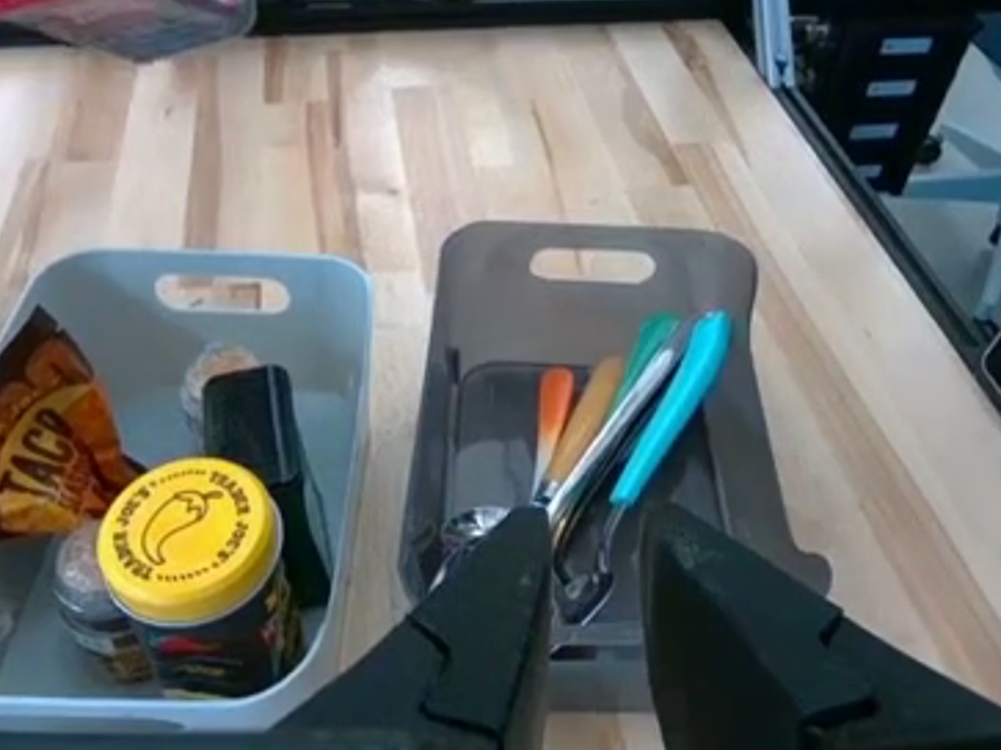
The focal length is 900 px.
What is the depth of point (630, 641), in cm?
30.9
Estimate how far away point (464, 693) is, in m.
0.062
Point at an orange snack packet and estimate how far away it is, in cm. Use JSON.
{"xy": [26, 470], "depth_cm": 29.3}
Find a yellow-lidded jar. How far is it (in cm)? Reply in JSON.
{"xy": [191, 525], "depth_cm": 24.7}
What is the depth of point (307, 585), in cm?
30.4
